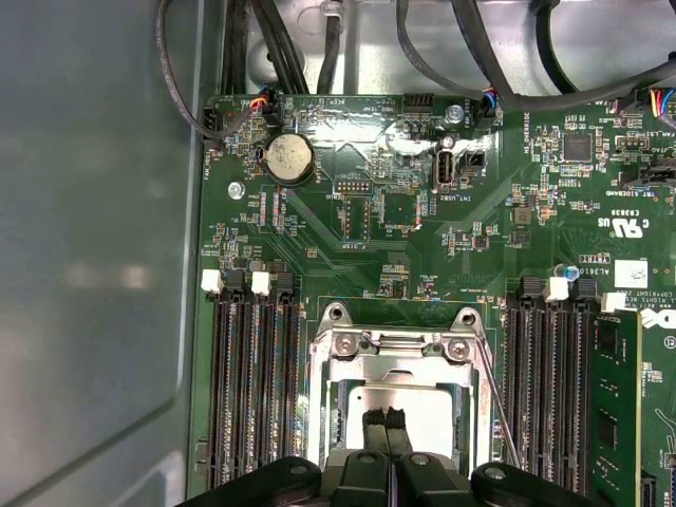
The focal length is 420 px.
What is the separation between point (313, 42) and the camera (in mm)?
204

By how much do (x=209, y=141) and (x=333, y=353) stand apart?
0.339 feet

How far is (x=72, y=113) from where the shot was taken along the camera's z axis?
0.354ft

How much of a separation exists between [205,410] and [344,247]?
0.093m

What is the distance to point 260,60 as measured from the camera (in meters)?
0.203

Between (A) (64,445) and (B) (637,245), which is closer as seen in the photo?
(A) (64,445)

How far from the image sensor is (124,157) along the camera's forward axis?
0.132 meters

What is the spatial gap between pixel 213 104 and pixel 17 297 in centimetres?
12.4

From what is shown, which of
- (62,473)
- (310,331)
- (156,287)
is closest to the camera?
(62,473)

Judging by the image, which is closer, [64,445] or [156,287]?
[64,445]

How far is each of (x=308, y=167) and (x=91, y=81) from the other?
85 millimetres

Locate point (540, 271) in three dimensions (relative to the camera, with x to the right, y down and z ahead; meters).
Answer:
(0.086, 0.004, 0.175)

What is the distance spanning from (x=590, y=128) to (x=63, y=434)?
0.217 metres

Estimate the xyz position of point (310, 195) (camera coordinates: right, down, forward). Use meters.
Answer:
(-0.011, -0.029, 0.183)

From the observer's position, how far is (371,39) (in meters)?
0.199

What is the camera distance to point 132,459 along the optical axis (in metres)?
0.142

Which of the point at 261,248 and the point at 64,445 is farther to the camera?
the point at 261,248

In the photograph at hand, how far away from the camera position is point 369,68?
0.198 m

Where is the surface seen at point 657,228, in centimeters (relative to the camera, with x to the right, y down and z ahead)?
(13.4, -1.4, 17.2)

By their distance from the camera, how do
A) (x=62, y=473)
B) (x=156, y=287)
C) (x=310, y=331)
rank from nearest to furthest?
(x=62, y=473), (x=156, y=287), (x=310, y=331)

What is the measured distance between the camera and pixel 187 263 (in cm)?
17.9

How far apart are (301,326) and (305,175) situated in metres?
0.065

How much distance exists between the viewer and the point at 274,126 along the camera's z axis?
7.31 inches
